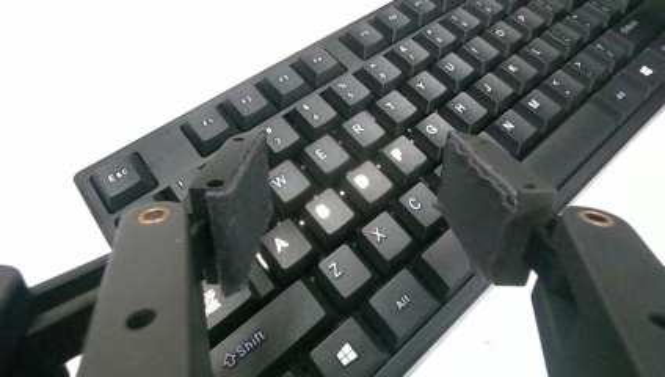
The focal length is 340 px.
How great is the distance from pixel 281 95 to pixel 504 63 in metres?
0.10

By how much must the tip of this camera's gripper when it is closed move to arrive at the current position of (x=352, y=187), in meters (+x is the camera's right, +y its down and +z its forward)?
(0.002, 0.004, 0.017)

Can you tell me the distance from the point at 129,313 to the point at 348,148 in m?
0.10

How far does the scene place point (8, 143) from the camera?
0.495ft

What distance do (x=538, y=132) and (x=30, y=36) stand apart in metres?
0.26

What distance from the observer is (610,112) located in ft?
0.49

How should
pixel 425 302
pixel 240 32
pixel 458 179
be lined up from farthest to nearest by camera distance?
pixel 240 32 → pixel 425 302 → pixel 458 179

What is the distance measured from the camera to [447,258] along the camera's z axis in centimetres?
11.6

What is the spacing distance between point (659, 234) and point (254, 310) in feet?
0.55

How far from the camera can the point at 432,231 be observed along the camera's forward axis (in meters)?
0.12

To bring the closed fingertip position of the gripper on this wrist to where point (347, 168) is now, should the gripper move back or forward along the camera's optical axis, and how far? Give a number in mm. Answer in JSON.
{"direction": "forward", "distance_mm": 24}

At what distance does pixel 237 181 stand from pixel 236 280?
0.86 inches

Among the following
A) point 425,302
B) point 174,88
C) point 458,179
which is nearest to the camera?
point 458,179

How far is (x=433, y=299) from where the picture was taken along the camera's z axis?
0.11 m

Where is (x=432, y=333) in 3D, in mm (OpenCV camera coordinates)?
(32, 46, 108)

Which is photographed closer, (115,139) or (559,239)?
(559,239)

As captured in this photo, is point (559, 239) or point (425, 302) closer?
point (559, 239)

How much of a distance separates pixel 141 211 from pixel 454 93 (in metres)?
0.13

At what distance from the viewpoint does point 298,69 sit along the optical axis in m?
0.15

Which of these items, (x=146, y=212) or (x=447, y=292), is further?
(x=447, y=292)

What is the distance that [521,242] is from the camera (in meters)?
0.07

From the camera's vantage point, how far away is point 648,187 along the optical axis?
153 millimetres

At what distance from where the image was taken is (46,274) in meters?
0.13

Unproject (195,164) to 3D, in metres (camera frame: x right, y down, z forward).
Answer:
(-0.053, -0.009, 0.131)

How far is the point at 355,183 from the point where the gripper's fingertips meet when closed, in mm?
18

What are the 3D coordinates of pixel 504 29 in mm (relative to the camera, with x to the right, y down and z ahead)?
(85, -79, 167)

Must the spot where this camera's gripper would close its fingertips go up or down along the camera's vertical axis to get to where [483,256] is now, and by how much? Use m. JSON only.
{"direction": "down", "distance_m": 0.020}
